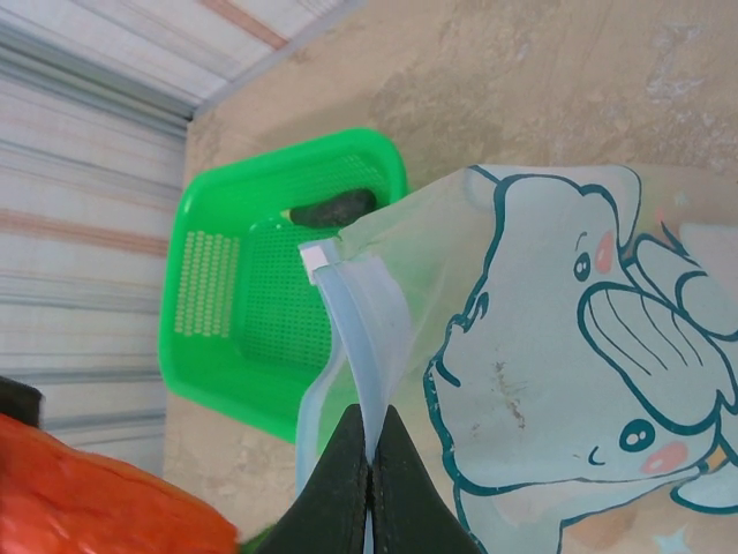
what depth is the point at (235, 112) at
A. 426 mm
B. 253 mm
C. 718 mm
C. 718 mm
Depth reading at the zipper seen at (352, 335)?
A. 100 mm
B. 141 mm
A. 100 mm
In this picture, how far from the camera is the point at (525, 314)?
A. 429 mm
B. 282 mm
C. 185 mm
B. 282 mm
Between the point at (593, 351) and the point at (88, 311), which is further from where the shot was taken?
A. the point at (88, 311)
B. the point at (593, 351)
A. the point at (88, 311)
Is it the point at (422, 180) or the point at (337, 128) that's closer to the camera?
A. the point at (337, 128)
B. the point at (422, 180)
B. the point at (422, 180)
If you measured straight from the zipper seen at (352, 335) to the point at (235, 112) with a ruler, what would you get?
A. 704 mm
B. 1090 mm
A. 704 mm
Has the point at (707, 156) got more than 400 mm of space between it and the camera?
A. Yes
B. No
B. No
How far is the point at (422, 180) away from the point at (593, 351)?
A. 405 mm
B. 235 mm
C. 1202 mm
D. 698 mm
B. 235 mm
